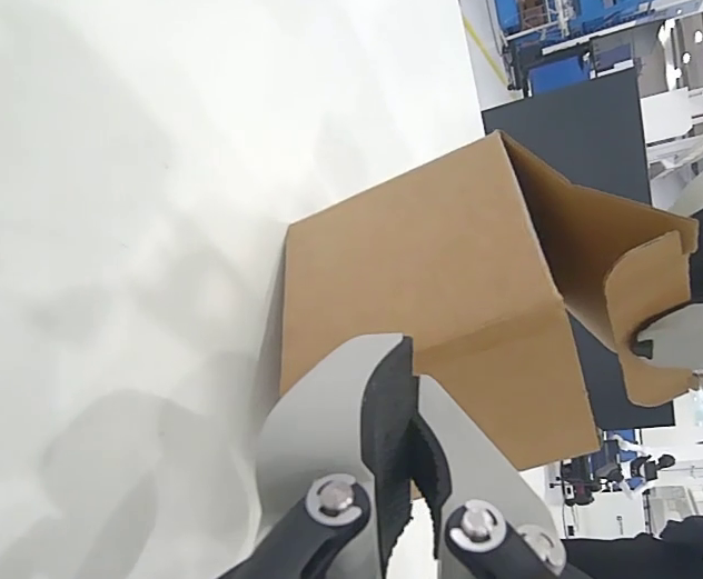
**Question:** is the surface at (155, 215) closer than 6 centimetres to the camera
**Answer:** no

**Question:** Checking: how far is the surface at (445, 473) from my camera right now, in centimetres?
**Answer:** 9.2 centimetres

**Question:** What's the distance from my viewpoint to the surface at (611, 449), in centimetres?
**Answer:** 596.4 centimetres

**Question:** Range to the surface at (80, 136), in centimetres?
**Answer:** 13.0 centimetres

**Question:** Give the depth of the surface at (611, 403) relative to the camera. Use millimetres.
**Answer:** 1102 millimetres

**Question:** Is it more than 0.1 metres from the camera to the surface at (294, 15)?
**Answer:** yes

